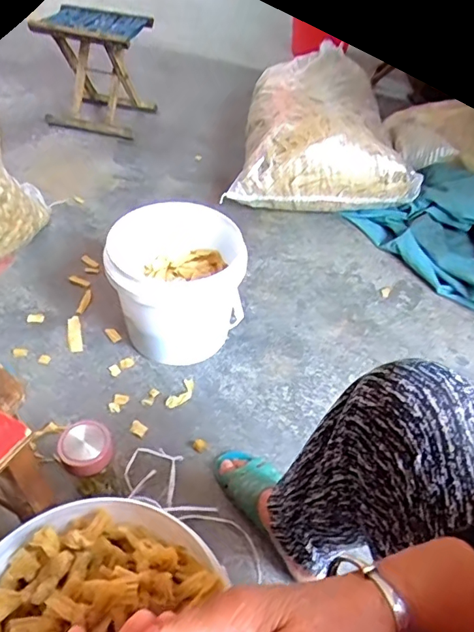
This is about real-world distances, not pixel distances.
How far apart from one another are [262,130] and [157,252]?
46.1cm

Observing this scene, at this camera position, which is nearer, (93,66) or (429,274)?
(429,274)

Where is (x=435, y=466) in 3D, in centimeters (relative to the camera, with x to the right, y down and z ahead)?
(15.6, 11.8, 39.2)

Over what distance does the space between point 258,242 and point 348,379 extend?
0.430 meters

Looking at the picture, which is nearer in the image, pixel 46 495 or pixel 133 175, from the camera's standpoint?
pixel 46 495

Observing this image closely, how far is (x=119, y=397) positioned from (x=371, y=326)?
557mm

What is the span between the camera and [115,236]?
1.013m

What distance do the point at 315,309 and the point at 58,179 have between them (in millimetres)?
827

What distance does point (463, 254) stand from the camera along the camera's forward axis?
1.328 m

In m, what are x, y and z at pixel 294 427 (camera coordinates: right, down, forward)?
(0.106, 0.203, 0.912)

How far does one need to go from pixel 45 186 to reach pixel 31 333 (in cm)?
57.2

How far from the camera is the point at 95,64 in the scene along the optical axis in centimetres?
150.0

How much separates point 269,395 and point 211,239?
1.057 feet

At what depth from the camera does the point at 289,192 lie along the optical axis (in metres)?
1.268

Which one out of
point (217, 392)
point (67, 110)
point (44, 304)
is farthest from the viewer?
point (67, 110)

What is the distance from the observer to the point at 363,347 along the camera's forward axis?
1.063m

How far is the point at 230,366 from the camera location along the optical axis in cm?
99.5

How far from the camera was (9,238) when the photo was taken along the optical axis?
41.86 inches

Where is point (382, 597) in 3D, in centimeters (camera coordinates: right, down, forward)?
(7.4, 14.2, 25.2)

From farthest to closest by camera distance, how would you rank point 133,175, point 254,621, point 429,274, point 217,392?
point 133,175
point 429,274
point 217,392
point 254,621

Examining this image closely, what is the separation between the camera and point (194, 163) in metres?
1.401

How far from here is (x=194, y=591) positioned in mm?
483

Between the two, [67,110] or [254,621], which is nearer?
[254,621]
